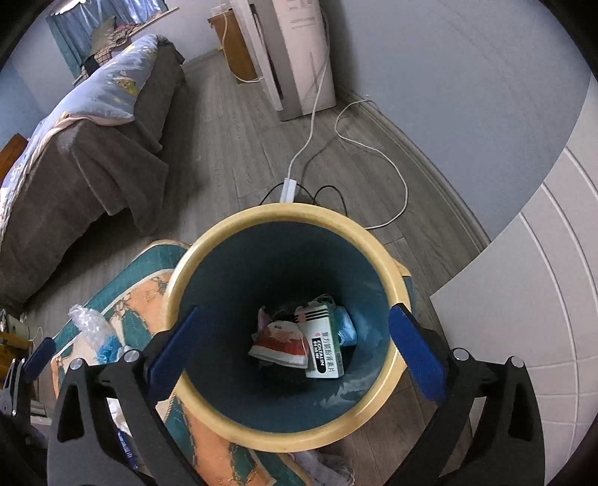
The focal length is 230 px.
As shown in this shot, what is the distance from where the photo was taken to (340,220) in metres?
0.237

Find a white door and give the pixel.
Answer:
(523,299)

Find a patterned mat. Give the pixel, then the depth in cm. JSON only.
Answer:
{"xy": [142, 299], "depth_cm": 27.1}

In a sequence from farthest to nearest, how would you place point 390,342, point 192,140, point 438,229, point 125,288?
point 192,140 → point 438,229 → point 125,288 → point 390,342

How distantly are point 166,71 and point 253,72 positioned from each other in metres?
0.611

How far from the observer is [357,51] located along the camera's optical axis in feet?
1.640

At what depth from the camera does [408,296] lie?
186 mm

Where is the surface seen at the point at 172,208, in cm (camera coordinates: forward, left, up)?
(69.5, 41.8, 12.2)

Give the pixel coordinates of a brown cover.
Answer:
(86, 157)

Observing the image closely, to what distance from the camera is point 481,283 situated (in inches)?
8.93

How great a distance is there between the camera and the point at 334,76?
2.392 feet

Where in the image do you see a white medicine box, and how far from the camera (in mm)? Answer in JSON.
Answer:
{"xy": [323, 343], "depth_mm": 353}

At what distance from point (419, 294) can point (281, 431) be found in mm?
386

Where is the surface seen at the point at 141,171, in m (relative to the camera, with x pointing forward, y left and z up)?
(0.604, 0.508, 0.242)

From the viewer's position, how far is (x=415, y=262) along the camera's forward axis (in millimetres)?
456

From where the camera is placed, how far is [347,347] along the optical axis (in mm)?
376

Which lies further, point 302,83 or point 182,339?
point 302,83

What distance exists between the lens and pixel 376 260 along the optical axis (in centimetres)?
21.2

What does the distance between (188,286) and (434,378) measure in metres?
0.255

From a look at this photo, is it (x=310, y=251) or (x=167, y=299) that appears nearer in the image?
(x=167, y=299)

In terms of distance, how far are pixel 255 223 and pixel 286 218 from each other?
0.037 meters
